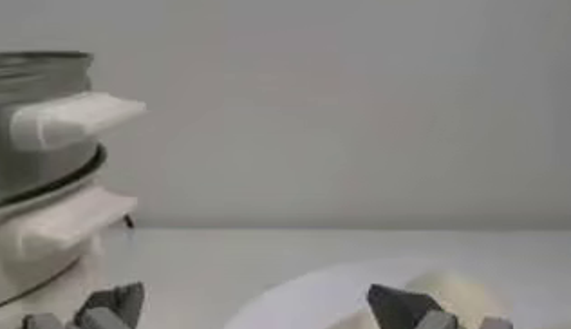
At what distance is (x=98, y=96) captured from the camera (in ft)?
1.178

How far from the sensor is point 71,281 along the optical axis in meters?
0.355

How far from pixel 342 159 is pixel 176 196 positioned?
0.200 m

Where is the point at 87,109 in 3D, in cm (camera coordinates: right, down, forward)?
(-11.2, -3.1, 32.8)

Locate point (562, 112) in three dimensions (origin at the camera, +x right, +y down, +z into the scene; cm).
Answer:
(28.2, -5.3, 63.9)

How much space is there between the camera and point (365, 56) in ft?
2.143

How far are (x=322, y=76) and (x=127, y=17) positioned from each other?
23.2 centimetres

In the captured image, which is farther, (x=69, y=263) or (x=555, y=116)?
(x=555, y=116)

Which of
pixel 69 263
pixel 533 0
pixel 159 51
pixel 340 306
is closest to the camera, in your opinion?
pixel 69 263

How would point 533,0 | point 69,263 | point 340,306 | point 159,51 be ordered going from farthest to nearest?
1. point 159,51
2. point 533,0
3. point 340,306
4. point 69,263

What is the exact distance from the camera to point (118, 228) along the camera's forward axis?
704 mm

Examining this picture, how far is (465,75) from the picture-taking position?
0.643 m

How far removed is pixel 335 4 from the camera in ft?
2.118

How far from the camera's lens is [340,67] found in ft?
2.157

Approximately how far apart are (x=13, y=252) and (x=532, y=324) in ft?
1.191

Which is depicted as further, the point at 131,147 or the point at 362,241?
the point at 131,147

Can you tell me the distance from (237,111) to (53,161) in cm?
36.0

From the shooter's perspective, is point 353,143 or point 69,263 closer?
point 69,263

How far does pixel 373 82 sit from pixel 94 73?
1.031 ft

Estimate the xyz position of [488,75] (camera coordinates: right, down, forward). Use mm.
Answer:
(208, -93, 640)

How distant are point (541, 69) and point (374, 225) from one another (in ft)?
0.768

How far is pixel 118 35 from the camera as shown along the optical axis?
0.676 metres

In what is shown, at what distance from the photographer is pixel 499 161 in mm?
659
